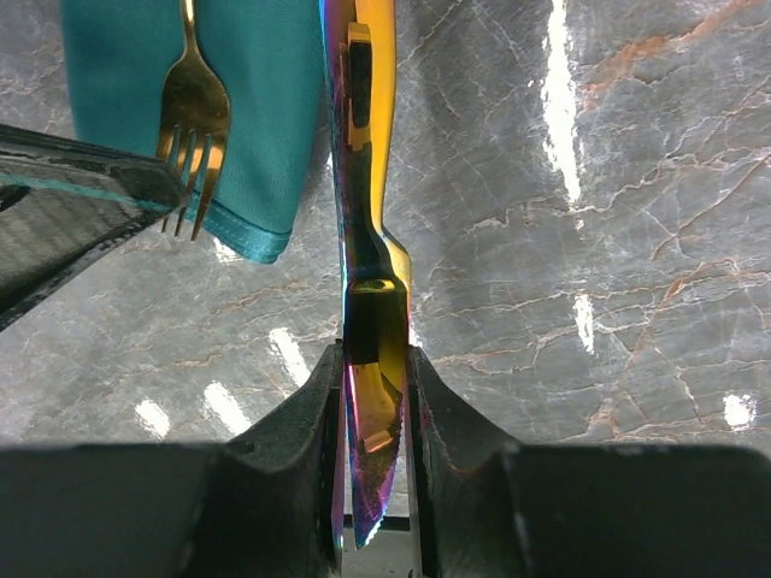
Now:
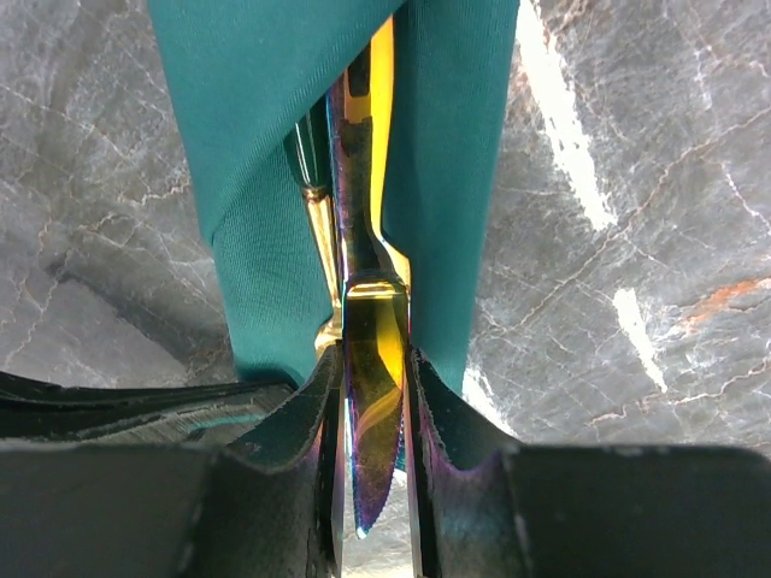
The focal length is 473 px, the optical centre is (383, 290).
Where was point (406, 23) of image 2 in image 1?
out of view
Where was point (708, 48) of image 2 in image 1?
out of view
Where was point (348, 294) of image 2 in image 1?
moved
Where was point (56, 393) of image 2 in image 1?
out of view
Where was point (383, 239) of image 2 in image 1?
moved
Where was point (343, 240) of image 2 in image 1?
moved
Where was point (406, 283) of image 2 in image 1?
moved
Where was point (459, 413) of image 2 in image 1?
on the gripper
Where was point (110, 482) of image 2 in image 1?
on the gripper
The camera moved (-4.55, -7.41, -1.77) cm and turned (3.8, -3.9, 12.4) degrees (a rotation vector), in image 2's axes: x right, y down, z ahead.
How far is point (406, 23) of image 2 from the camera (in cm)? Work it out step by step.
Same point in image 1: out of view, so can't triangulate
Depth by eye ≈ 10.4 cm
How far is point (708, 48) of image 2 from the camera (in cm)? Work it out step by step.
Same point in image 1: out of view, so can't triangulate
Depth by eye ≈ 11.0 cm
